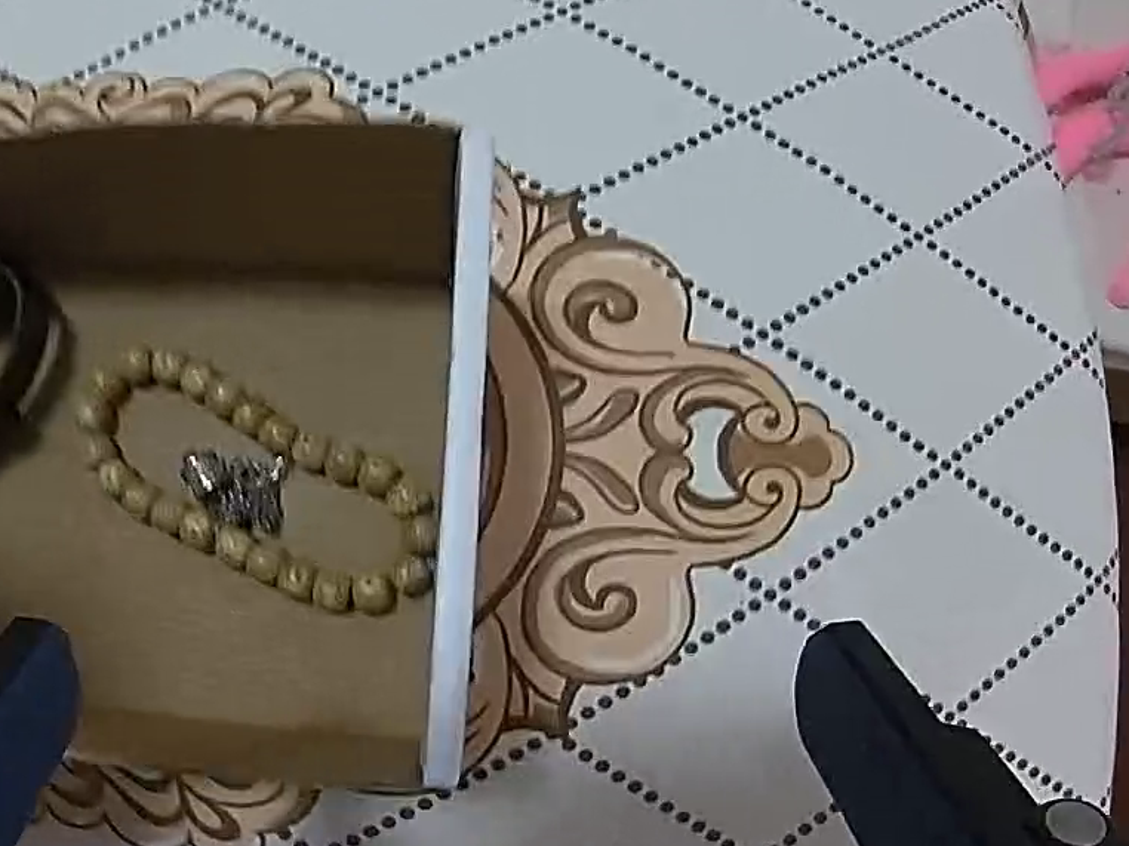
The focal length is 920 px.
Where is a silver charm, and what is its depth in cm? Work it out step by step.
Location: (231, 486)
Endpoints: (185, 486), (280, 497)
Size in pixels = √((280 − 185)² + (497 − 486)²) = 96 px
True size ≈ 2.3 cm
Distance from the camera = focal length × true size ÷ size in pixels = 920 × 2.3 ÷ 96 = 22.0 cm
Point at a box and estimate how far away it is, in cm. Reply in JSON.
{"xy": [322, 265], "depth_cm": 22.9}
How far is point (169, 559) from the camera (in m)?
0.215
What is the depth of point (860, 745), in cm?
8.9
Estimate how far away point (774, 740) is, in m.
0.201
